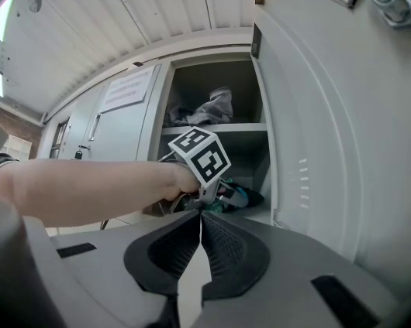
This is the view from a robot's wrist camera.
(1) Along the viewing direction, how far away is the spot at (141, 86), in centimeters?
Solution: That's 27.8 centimeters.
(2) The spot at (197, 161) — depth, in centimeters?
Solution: About 17.8 centimeters from the camera.
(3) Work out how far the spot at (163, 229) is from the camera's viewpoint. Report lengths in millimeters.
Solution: It's roughly 74 millimeters from the lens.
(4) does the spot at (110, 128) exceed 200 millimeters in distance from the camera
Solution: yes
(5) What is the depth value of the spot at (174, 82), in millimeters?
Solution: 339 millimeters.
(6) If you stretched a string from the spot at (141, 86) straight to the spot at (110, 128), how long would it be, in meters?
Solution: approx 0.156 meters
